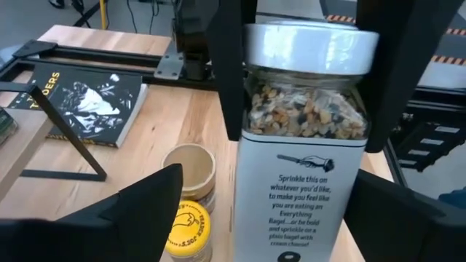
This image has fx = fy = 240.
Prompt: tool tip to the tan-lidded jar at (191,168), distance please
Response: 0.152 m

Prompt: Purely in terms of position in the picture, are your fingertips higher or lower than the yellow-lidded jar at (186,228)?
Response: higher

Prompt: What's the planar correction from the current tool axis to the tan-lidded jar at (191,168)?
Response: left 0.056 m, down 0.064 m

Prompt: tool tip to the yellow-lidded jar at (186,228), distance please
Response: 0.132 m

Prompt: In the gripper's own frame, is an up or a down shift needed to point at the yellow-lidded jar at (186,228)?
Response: down

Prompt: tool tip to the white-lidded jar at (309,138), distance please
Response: 0.043 m

